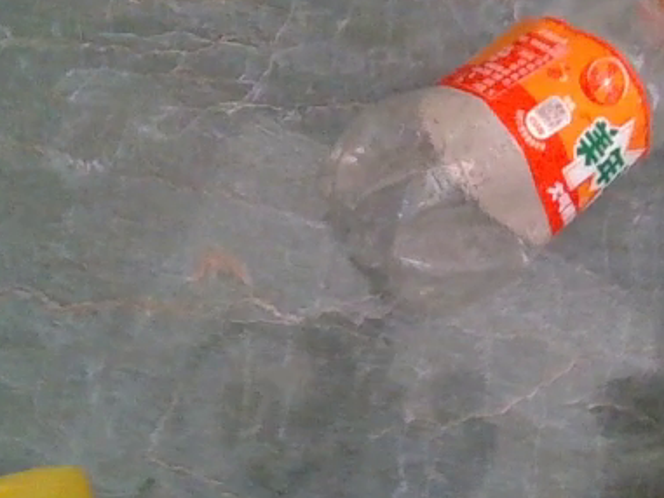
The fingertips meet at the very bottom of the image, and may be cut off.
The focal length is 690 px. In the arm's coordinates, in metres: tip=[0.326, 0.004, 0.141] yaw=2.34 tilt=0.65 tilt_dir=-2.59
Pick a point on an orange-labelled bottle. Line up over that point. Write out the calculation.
Orange-labelled bottle: pixel (542, 131)
Going straight down, the gripper lands at: (368, 410)
Offset right in the image ≈ 0.043 m
Offset up in the image ≈ 0.076 m
Image right, in the arm's axes = (cos(yaw), sin(yaw)) = (cos(2.34), sin(2.34)) = (-0.696, 0.718)
Image up, in the arm's axes = (-sin(yaw), cos(yaw)) = (-0.718, -0.696)
Move = offset right · image right + offset up · image up = 0.043 · (-0.696, 0.718) + 0.076 · (-0.718, -0.696) = (-0.084, -0.022) m
Goal = tip + move = (0.326, 0.004) + (-0.084, -0.022) = (0.242, -0.018) m
Distance to move = √((-0.084)² + (-0.022)²) = 0.087 m
Lined up before the move (within 0.02 m)? 0.087 ≥ 0.02, so no
